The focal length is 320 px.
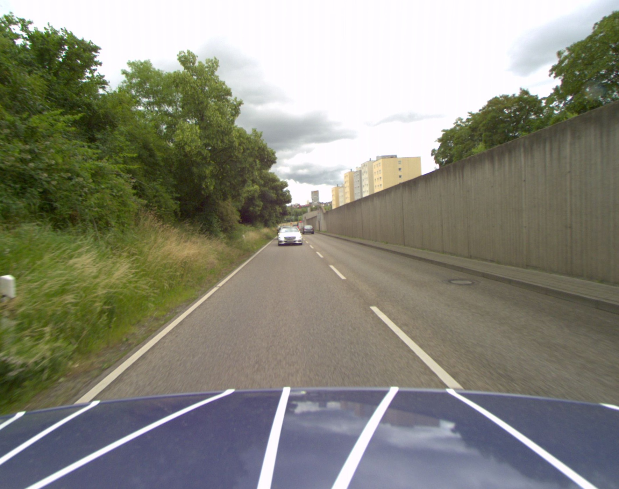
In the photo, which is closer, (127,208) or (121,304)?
(121,304)

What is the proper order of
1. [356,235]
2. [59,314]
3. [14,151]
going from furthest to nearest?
[356,235] → [14,151] → [59,314]

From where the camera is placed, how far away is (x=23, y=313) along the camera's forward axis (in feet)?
11.9

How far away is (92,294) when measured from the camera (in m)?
4.40

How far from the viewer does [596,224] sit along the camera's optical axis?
6467 mm

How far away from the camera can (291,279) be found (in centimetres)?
983

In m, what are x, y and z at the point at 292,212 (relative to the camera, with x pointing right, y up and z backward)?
(-4.48, 7.82, -77.32)

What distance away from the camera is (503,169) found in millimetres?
8915

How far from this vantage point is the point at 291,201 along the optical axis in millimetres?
37522

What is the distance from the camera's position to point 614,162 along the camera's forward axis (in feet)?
19.8

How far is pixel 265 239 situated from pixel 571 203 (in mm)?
27624

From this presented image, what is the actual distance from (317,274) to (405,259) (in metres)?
5.00

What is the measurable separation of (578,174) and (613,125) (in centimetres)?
106

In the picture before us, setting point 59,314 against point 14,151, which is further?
point 14,151

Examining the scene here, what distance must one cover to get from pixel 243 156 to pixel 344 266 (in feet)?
25.2

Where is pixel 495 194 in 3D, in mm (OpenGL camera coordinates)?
(5184, 1429, -9337)

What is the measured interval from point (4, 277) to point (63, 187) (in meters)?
3.93

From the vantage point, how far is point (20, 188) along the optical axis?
6559 mm

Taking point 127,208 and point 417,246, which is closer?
point 127,208

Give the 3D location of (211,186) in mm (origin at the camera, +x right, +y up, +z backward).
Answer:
(-4577, 2677, -14275)

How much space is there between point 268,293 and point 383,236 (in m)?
13.9

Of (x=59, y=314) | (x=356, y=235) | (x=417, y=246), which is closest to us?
(x=59, y=314)

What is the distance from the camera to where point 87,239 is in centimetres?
684
